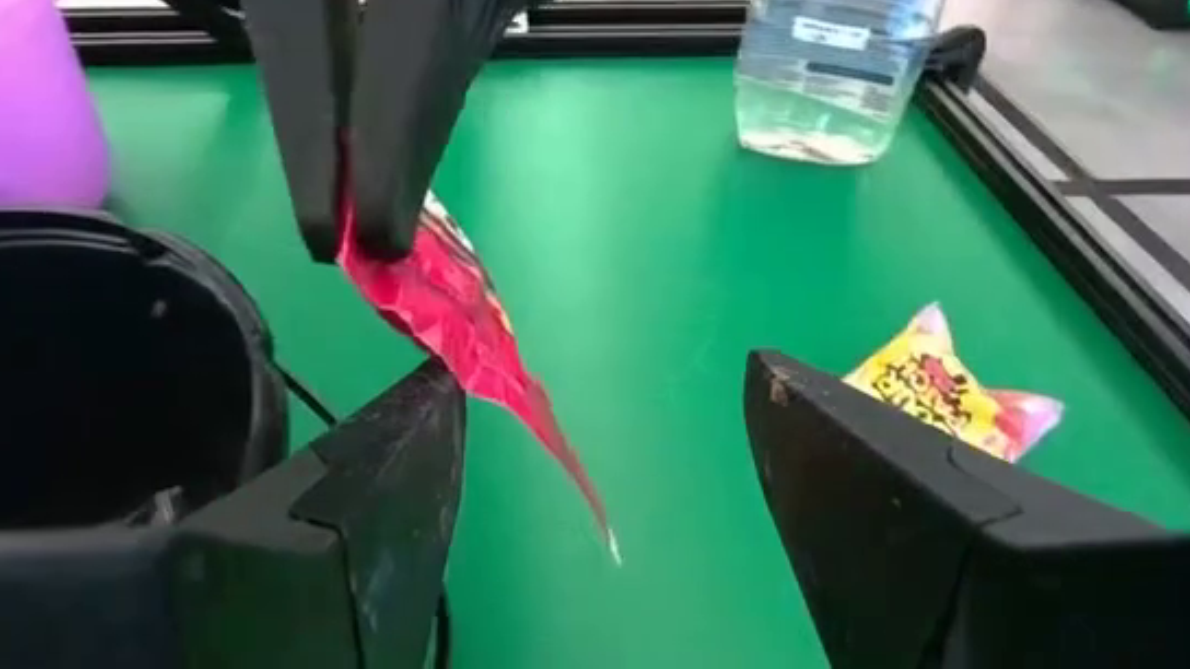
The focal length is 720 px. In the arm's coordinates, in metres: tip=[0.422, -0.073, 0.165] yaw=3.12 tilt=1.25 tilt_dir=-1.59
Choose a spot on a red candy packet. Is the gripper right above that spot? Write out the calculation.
Red candy packet: pixel (456, 326)
Going straight down, the gripper lands: below the image
Error right in the image ≈ -0.022 m
Error up in the image ≈ 0.004 m
Image right, in the arm's axes = (cos(yaw), sin(yaw)) = (cos(3.12), sin(3.12)) = (-1.000, 0.022)
Image up, in the arm's axes = (-sin(yaw), cos(yaw)) = (-0.022, -1.000)
Move = error right · image right + error up · image up = -0.022 · (-1.000, 0.022) + 0.004 · (-0.022, -1.000) = (0.022, -0.004) m
New position = tip + move = (0.422, -0.073) + (0.022, -0.004) = (0.444, -0.077) m
Length of the move = √(0.022² + (-0.004)²) = 0.022 m
Lined up (within 0.02 m)? 0.022 ≥ 0.02, so no
